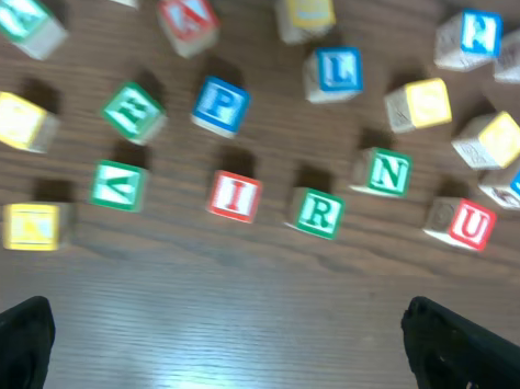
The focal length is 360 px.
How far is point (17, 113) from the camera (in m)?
0.230
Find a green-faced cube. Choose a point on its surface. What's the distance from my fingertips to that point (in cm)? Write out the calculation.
Where the fingertips would meet: at (221, 318), depth ≈ 9.5 cm
Green-faced cube: at (133, 111), depth ≈ 23.8 cm
Ahead = object depth - fingertip depth = 23.8 - 9.5 = 14.3 cm
Right of the fingertips ≈ -6.1 cm
Down from the fingertips ≈ -8.8 cm
Total distance = √(ahead² + right² + down²) = √(14.3² + (-6.1)² + (-8.8)²) = 17.9 cm
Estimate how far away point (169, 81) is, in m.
0.268
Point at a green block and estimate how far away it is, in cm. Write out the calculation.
Position in the image: (316, 207)
Edge pixels: (291, 205), (340, 220)
Size in pixels = √((340 - 291)² + (220 - 205)²) = 51 px
True size ≈ 3.5 cm
Distance from the camera = focal length · true size / size in pixels = 360 · 3.5 / 51 = 24.7 cm
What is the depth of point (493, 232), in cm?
29.2
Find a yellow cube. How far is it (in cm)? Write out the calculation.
Position in the image: (17, 122)
Edge pixels: (8, 145), (30, 102)
Size in pixels = √((30 - 8)² + (145 - 102)²) = 48 px
True size ≈ 3.2 cm
Distance from the camera = focal length · true size / size in pixels = 360 · 3.2 / 48 = 24.0 cm
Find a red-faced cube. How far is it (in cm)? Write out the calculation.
Position in the image: (236, 193)
Edge pixels: (212, 190), (257, 202)
Size in pixels = √((257 - 212)² + (202 - 190)²) = 47 px
True size ≈ 3.2 cm
Distance from the camera = focal length · true size / size in pixels = 360 · 3.2 / 47 = 24.5 cm
